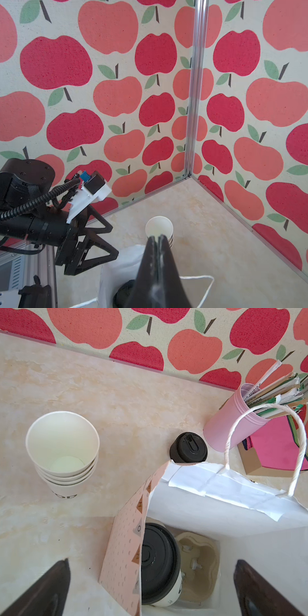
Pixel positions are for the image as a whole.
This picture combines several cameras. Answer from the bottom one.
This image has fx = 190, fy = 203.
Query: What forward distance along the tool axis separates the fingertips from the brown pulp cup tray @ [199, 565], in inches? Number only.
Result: 7
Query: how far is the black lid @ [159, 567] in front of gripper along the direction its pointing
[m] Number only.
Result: 0.08
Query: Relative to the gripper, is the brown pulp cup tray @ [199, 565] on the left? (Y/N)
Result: N.
